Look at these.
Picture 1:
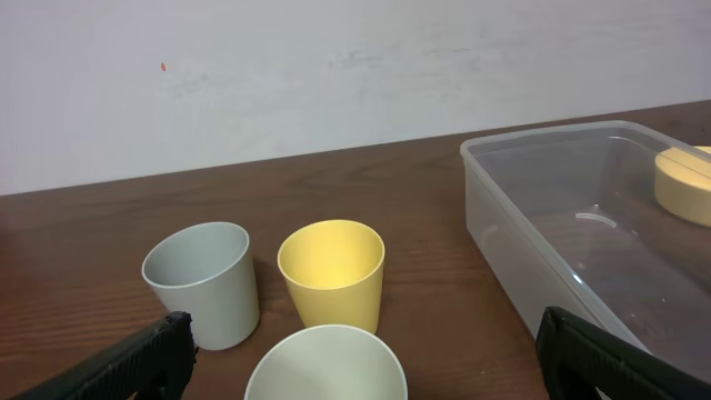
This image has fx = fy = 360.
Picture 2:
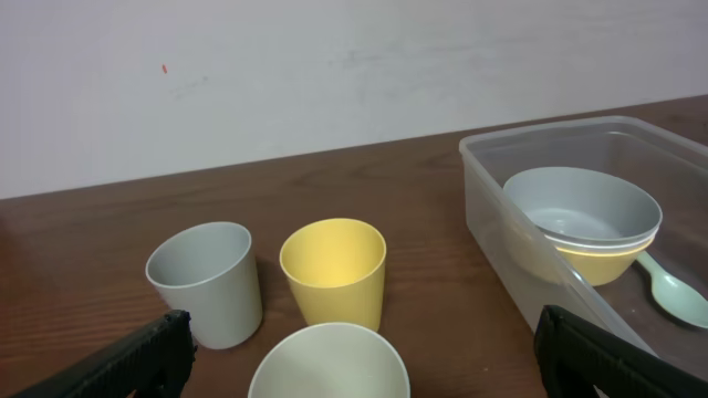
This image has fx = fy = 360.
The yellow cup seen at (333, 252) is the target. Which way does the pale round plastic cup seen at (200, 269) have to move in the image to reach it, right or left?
right
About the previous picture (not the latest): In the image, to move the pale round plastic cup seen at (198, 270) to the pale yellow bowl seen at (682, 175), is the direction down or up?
up
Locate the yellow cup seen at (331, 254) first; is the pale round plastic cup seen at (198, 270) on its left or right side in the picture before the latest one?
left
